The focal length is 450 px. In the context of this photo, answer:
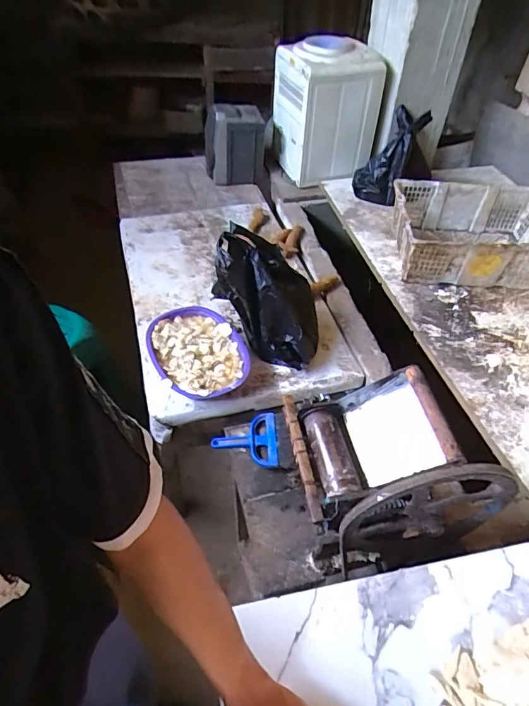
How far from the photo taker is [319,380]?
113.7cm

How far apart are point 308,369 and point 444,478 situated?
0.631 m

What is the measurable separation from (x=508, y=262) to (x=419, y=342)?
0.377 m

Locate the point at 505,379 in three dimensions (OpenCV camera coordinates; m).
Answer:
(0.602, 0.067, 1.127)

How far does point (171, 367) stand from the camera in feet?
3.514

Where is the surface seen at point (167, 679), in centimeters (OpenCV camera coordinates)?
(-24.2, 81.4, 112.9)

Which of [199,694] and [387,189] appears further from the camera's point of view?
[387,189]

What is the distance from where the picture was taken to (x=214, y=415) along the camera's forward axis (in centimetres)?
109.7

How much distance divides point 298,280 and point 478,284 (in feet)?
2.029

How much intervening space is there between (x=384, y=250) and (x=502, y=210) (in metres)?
0.466

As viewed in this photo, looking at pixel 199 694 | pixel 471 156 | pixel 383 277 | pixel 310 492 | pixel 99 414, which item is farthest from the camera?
pixel 471 156

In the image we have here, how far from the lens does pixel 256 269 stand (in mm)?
1053

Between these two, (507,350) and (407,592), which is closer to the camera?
(407,592)

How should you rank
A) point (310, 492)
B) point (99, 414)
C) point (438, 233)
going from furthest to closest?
point (438, 233) → point (310, 492) → point (99, 414)

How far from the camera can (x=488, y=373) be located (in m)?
1.141

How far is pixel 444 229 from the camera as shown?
1543mm

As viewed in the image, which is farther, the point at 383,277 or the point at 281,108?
the point at 281,108

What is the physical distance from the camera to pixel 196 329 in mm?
1154

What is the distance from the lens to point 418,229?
1.582m

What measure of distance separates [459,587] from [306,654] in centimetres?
22.2

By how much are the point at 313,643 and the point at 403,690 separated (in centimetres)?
10.9

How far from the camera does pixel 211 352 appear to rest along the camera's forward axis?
109.5 centimetres

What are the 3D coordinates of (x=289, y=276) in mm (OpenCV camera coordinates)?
(63, -192, 1143)
